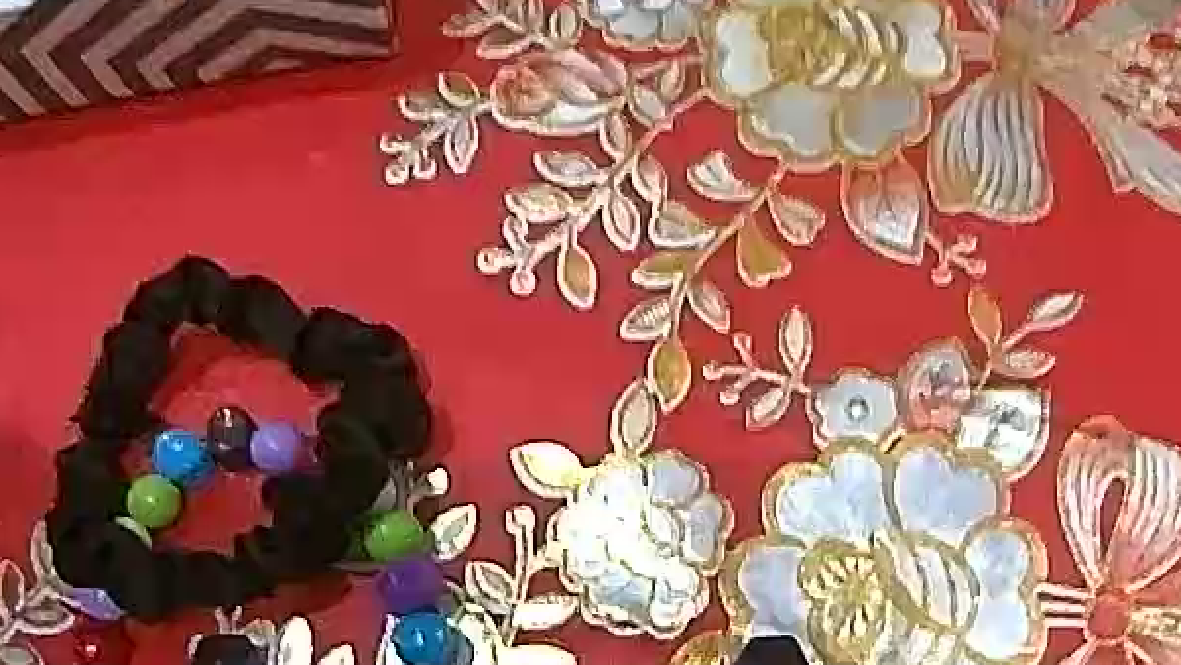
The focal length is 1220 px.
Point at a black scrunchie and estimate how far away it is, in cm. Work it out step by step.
Location: (372, 427)
Endpoints: (177, 614), (299, 304)
Size in the image = √((299 − 177)² + (614 − 304)²) = 333 px
Physical size ≈ 5.7 cm
Depth = focal length × physical size ÷ size in the image = 1220 × 5.7 ÷ 333 = 20.9 cm
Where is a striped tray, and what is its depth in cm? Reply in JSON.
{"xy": [296, 0], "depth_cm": 22.3}
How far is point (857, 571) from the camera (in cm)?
17.9
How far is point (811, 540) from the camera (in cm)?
18.3
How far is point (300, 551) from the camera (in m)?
0.190
